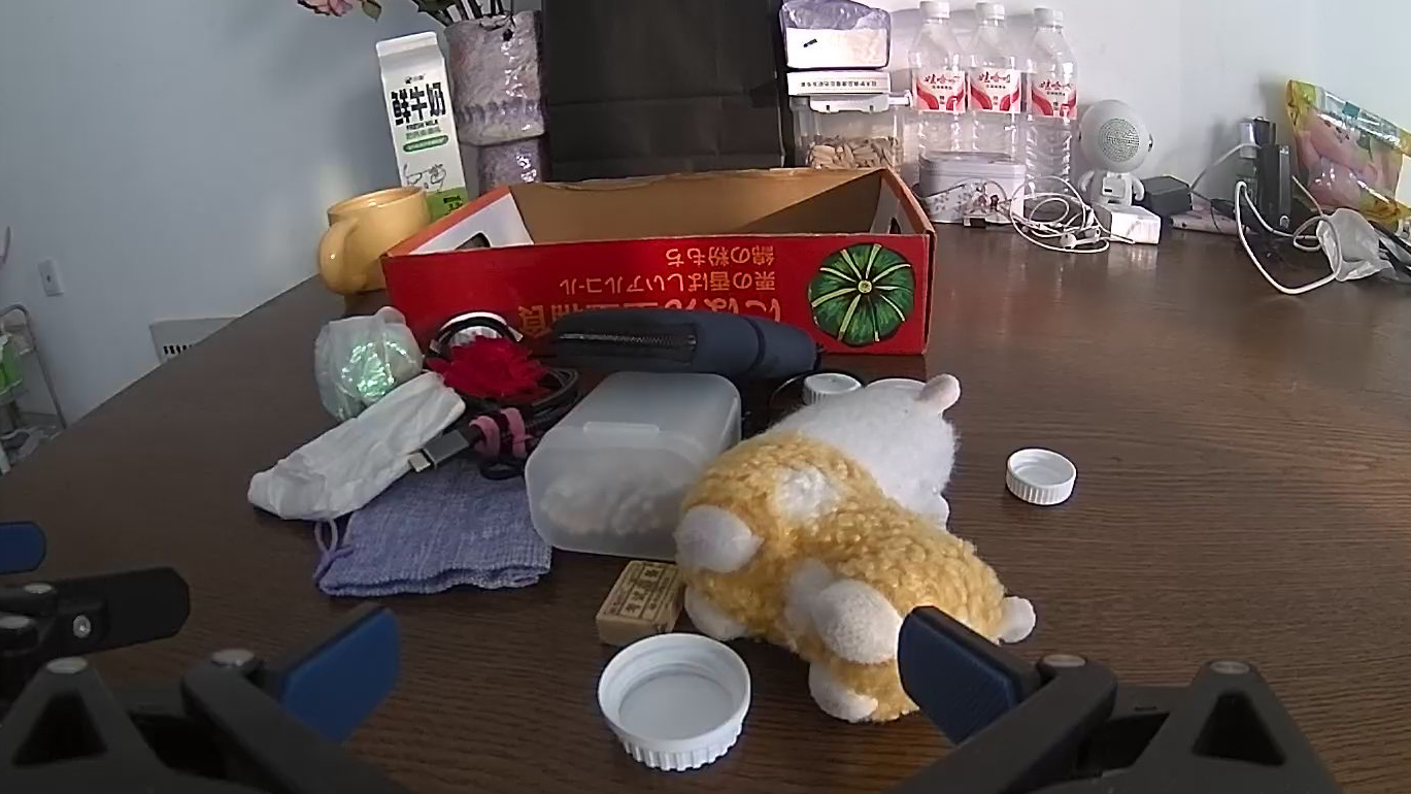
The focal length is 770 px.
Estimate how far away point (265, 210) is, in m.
1.091
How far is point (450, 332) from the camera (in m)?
0.419
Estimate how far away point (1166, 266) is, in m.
0.553
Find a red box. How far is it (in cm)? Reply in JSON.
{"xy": [824, 252], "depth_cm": 39.8}
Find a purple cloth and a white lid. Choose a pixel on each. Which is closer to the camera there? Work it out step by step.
Purple cloth: pixel (451, 526), depth ≈ 29.5 cm
White lid: pixel (675, 694), depth ≈ 21.0 cm
Comparison: 21.0 < 29.5
Closer to the camera: white lid
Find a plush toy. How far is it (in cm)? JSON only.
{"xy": [812, 535], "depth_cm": 20.4}
